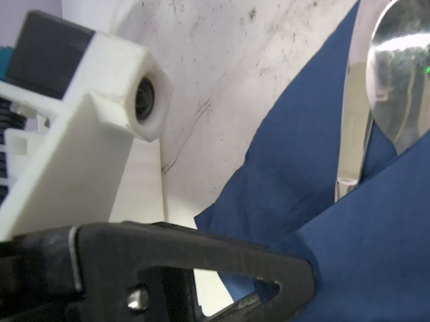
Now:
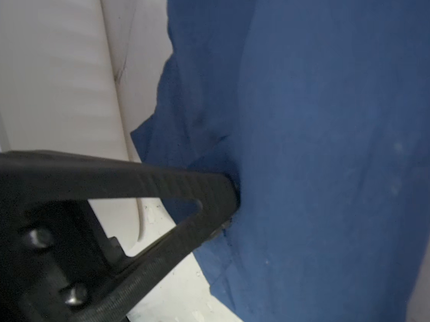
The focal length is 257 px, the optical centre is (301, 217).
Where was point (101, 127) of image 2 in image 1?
[146, 207]
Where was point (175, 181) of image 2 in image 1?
moved
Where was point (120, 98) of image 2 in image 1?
[163, 185]
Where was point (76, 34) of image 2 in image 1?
[139, 142]
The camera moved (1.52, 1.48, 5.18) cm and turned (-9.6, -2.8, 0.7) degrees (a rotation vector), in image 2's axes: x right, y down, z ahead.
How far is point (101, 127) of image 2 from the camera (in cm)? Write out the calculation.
Same point in image 1: (146, 207)
Lens distortion: small, but non-square pixels can throw off triangulation
Estimated depth ≈ 19.0 cm
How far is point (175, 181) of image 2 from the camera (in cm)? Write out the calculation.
Same point in image 1: it moved, so can't triangulate
Estimated depth ≈ 9.4 cm
